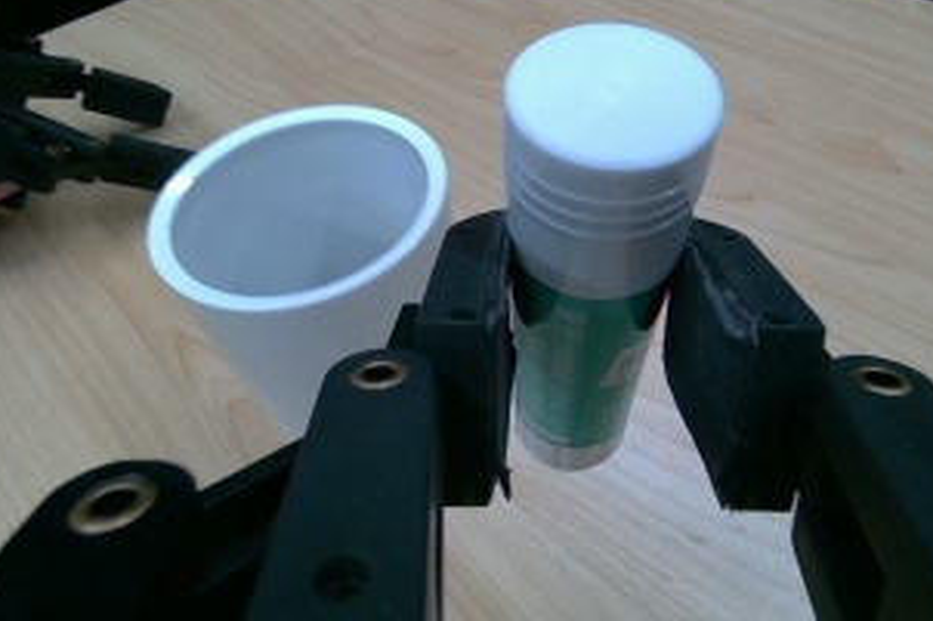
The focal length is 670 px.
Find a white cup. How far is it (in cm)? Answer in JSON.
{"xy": [304, 211], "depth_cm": 23.9}
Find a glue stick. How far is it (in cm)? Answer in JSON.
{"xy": [613, 88], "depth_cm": 7.7}
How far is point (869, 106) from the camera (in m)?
0.363
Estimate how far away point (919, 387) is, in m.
0.069
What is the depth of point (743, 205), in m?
0.316
